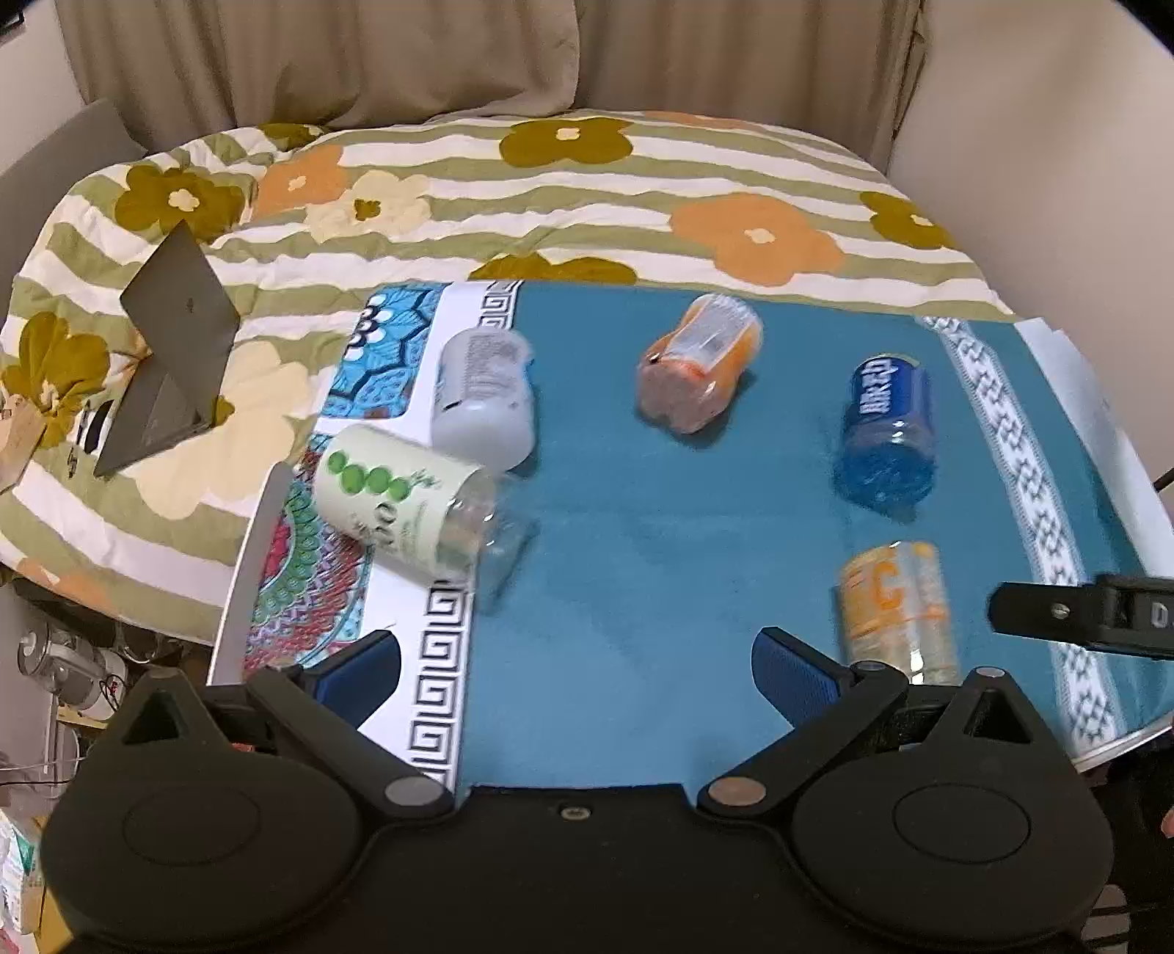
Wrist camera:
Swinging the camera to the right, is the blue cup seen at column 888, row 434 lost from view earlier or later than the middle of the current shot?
Later.
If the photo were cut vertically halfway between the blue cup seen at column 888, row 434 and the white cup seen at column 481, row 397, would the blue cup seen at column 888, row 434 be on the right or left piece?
Right.
